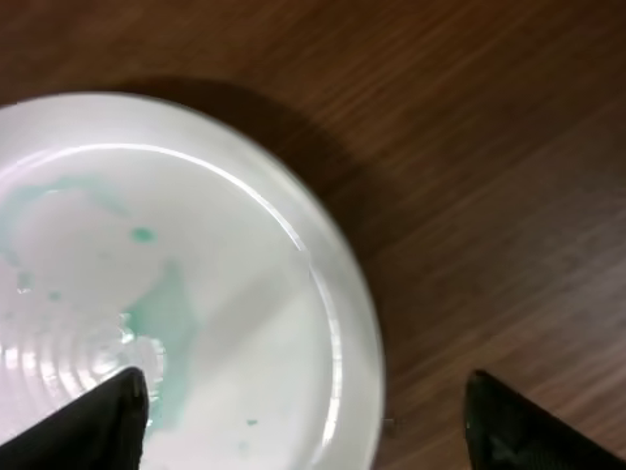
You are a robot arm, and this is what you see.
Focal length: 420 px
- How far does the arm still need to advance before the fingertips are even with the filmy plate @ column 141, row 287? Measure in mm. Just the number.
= 60
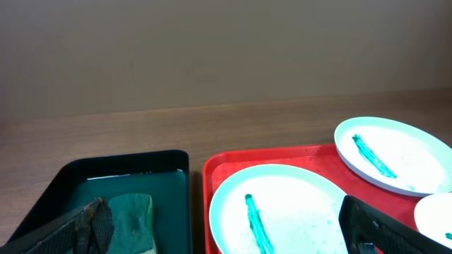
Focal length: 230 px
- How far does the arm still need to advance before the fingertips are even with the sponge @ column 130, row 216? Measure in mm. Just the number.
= 124
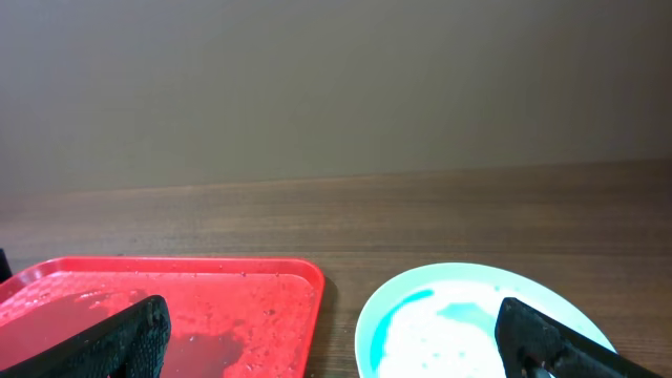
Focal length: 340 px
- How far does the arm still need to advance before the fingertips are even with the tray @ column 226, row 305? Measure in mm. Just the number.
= 200
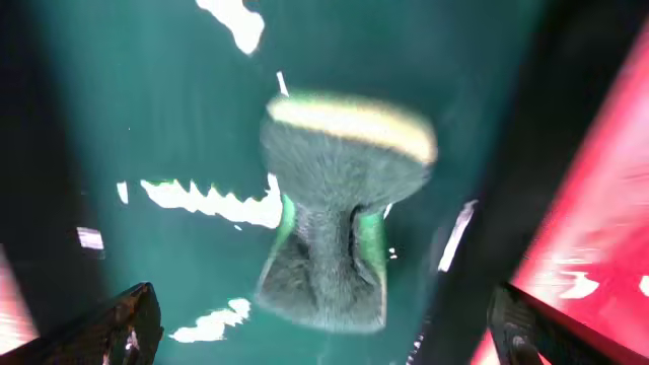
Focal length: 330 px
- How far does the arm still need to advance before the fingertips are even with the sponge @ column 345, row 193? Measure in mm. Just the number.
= 20
